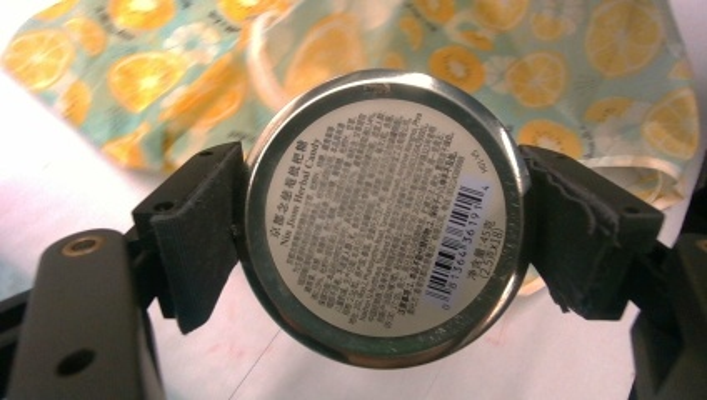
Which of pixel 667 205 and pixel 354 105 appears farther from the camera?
pixel 667 205

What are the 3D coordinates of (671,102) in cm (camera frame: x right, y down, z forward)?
(21.6, -6.7, 24.5)

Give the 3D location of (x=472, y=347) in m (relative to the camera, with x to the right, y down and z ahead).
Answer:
(0.074, 0.092, 0.225)

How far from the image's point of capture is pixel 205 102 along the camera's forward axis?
20.8cm

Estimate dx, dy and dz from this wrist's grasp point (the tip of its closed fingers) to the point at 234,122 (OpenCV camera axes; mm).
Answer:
(-73, -40, 98)

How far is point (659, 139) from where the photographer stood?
0.253 m

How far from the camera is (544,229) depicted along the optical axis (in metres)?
0.078

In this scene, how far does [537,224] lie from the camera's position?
0.080 m

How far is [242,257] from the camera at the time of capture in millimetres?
81

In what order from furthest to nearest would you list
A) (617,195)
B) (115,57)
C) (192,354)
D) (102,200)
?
(115,57) → (102,200) → (192,354) → (617,195)

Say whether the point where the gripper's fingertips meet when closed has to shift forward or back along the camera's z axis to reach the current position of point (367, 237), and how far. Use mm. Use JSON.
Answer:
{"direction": "back", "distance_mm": 32}

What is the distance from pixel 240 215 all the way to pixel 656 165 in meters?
0.293

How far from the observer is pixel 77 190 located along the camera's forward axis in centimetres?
23.1

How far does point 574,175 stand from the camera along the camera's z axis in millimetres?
75

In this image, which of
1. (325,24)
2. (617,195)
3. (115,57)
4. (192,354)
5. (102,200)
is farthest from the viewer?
(115,57)

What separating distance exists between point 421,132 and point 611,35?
264mm

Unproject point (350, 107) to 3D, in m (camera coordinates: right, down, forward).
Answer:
(-0.001, -0.019, 0.075)

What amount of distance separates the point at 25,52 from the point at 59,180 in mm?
101

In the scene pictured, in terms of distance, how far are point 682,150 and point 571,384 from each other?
0.176 metres

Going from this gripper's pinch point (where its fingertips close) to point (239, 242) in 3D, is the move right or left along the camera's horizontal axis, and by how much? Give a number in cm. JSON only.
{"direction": "left", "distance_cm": 3.0}

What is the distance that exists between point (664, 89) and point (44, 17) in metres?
0.439

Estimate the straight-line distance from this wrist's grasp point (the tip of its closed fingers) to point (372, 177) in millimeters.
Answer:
32

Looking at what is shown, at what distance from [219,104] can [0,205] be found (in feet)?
0.503

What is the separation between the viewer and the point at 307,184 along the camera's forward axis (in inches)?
3.02

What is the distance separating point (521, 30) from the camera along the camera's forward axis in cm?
31.1

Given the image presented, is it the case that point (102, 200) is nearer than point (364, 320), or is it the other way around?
point (364, 320)

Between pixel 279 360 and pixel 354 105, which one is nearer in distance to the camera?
pixel 354 105
